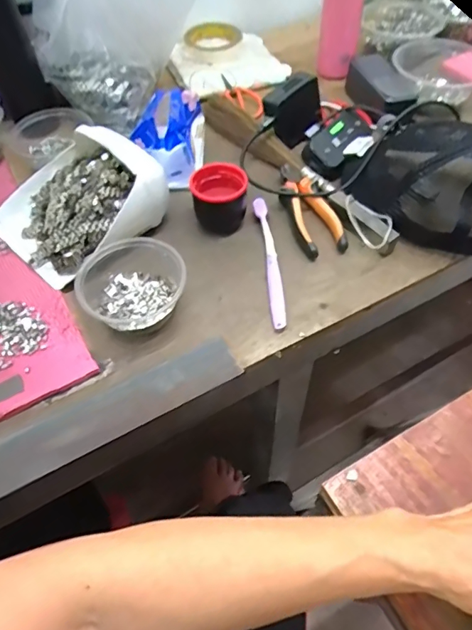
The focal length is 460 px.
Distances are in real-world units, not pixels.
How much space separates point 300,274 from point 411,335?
0.849 metres

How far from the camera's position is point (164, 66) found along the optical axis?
0.711 meters

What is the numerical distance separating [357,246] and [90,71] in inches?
16.80

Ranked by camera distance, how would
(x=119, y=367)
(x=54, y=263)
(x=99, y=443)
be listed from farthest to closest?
(x=54, y=263), (x=119, y=367), (x=99, y=443)

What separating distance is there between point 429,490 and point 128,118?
0.589 meters

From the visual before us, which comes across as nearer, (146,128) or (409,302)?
(409,302)

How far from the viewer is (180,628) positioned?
278 mm

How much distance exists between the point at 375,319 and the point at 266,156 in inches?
10.70

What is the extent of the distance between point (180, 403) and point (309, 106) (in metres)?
0.442

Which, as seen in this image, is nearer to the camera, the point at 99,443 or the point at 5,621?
the point at 5,621

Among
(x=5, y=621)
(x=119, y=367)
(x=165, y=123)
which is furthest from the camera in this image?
(x=165, y=123)

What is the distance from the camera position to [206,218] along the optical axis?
0.542 metres

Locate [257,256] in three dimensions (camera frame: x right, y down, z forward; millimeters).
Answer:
(25, -67, 533)

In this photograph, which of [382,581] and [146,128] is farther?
[146,128]

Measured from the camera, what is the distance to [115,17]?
0.635m

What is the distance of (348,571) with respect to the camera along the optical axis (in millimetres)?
277

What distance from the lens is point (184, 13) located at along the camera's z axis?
2.342 feet

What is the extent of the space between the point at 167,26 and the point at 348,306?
20.54 inches

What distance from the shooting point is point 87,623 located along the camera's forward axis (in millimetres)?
264

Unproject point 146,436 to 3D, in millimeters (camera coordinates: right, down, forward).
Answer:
(-85, 114, 438)

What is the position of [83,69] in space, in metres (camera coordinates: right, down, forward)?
(-0.204, -0.328, 0.616)

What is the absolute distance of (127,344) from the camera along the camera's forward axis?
46.9 cm

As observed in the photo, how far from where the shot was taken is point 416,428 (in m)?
0.455
